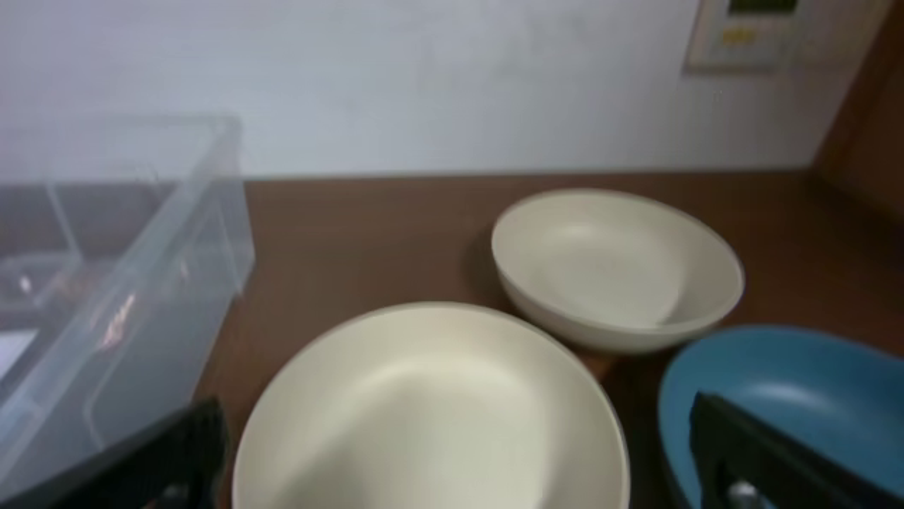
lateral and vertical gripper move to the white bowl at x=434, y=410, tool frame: left: 1.0 cm and down: 15.3 cm
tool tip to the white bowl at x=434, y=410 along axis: 16.4 cm
